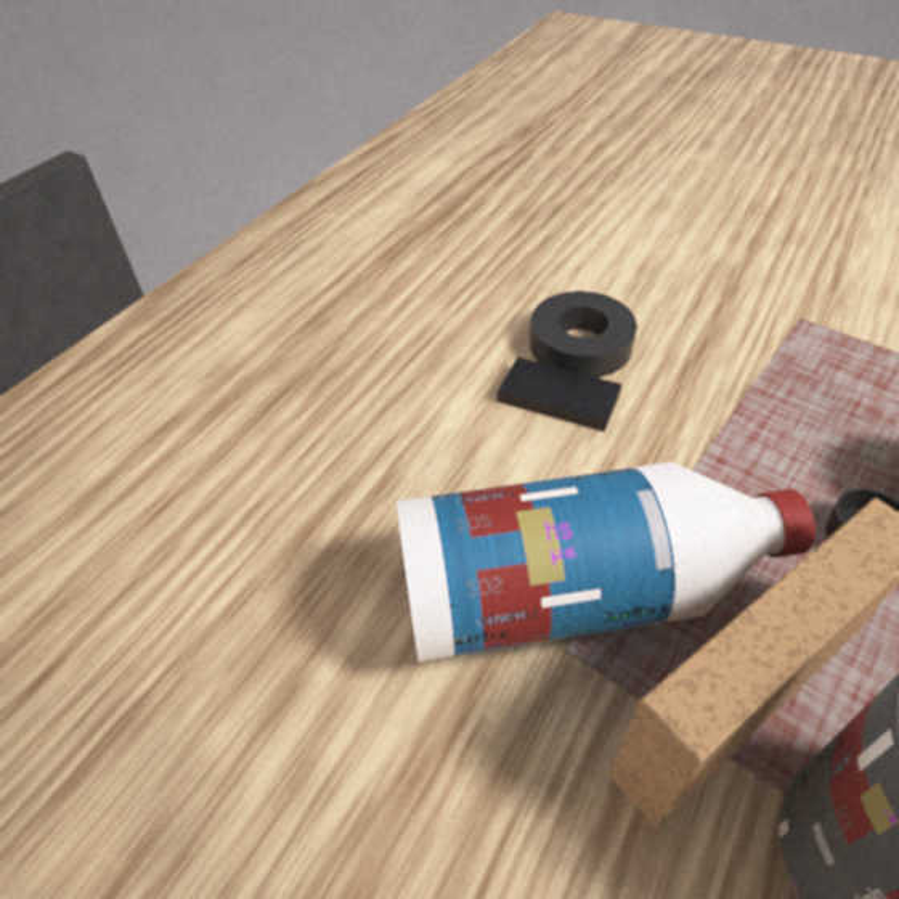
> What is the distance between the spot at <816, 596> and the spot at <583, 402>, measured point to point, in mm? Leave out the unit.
190
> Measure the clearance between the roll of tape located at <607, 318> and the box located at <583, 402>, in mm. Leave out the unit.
4
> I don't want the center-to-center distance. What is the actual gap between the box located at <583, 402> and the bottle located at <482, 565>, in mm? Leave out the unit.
70
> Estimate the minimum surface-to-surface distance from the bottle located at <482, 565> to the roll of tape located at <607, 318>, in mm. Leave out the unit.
115
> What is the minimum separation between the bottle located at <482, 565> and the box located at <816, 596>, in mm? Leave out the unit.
9
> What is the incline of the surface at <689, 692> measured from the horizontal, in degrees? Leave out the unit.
0
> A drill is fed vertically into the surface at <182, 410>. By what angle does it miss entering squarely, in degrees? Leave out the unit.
0
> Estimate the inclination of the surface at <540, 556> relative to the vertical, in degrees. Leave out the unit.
60
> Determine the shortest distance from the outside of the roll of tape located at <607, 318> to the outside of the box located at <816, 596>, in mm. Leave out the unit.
175
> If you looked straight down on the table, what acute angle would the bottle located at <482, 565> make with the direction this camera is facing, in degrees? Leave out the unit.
83
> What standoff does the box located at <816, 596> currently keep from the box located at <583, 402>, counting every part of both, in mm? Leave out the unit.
136
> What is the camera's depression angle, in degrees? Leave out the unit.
48
